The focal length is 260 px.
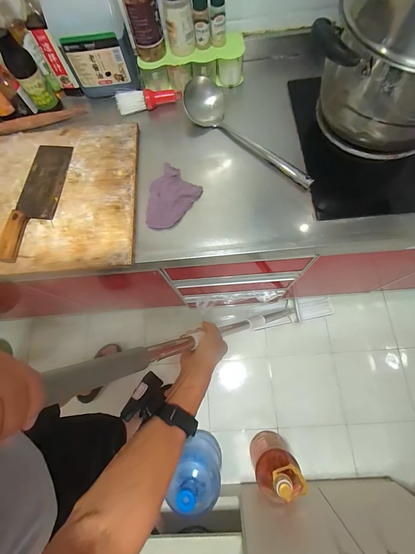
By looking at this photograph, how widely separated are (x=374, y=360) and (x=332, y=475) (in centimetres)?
53.7

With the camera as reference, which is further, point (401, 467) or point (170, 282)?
point (401, 467)

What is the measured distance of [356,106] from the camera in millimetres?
461

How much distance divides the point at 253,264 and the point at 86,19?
0.70 metres

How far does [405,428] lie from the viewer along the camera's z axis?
3.606 feet

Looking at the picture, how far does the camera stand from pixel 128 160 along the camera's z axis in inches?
25.35

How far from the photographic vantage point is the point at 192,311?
1306 millimetres

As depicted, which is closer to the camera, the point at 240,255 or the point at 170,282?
the point at 240,255

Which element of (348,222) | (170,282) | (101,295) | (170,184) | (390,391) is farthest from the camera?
(101,295)

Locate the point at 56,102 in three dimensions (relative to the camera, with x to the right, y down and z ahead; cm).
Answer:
(-41.4, -47.9, 70.2)

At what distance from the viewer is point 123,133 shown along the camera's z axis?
668mm

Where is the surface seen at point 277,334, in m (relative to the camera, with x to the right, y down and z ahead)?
(0.342, 0.284, 1.258)

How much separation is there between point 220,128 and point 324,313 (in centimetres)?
97.3

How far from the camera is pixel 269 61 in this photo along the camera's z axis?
0.70 m

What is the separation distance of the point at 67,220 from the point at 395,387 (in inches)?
57.28

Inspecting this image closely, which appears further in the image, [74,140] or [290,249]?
[74,140]

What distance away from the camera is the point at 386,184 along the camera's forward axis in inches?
26.10

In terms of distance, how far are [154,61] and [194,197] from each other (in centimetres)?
37.0

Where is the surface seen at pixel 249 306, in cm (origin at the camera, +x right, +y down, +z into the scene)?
(21.1, 14.6, 129.0)

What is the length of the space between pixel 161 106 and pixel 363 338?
4.297 ft

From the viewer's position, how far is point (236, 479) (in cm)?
107.2

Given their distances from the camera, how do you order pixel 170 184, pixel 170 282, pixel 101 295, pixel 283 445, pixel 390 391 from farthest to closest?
pixel 101 295 → pixel 390 391 → pixel 283 445 → pixel 170 282 → pixel 170 184

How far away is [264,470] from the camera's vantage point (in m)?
0.89
